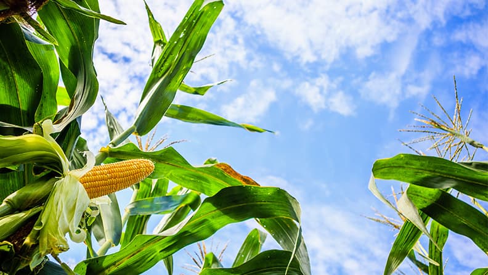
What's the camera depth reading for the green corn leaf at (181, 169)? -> 1.29 m
